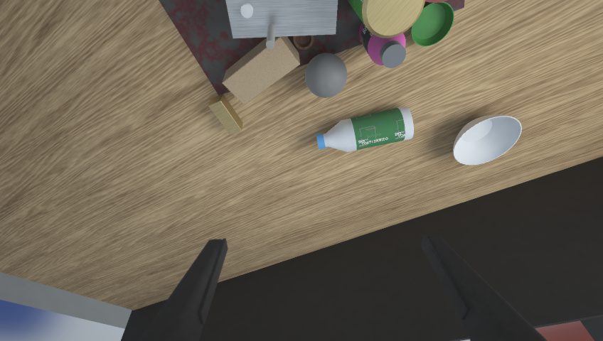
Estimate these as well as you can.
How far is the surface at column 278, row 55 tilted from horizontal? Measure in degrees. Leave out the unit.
0
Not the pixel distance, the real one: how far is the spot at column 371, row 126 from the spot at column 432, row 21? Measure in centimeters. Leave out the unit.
17.9
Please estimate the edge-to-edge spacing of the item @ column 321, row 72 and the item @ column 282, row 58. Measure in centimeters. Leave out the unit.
1.4
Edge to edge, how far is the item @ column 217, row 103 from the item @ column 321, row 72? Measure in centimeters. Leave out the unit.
14.5
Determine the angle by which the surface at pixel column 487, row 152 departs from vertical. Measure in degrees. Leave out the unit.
34
